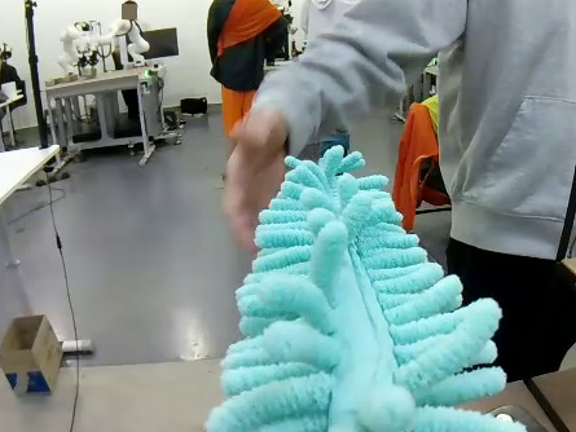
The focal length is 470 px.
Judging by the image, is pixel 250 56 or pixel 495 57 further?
pixel 250 56

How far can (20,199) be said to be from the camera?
3534 millimetres

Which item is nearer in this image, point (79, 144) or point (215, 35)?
point (215, 35)

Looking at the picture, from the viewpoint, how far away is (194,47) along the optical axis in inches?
206.96

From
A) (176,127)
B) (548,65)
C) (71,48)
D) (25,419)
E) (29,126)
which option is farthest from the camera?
(29,126)

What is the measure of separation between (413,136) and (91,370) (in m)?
1.882

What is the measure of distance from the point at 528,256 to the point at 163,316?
1.738 metres

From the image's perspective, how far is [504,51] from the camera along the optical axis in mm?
582

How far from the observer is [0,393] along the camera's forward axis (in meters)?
1.578

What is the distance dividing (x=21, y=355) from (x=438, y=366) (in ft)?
5.923

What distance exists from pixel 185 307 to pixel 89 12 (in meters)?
4.500

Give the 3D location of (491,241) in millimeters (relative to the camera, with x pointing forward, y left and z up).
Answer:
(699, -323, -39)

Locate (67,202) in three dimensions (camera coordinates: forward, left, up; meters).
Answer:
(3.389, 1.716, 0.117)

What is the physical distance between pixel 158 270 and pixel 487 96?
6.923ft

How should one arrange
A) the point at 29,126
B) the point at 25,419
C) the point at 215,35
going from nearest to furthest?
the point at 25,419
the point at 215,35
the point at 29,126

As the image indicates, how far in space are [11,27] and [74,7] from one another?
0.936 meters

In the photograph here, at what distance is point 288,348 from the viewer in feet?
0.267

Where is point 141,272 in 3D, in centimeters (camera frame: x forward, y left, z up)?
(242.5, 78.7, -29.6)

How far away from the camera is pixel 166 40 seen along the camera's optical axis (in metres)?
4.174

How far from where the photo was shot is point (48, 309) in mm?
2117

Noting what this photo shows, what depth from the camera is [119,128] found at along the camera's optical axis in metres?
4.412

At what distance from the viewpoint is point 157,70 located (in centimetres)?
417.2

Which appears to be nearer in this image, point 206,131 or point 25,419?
point 25,419
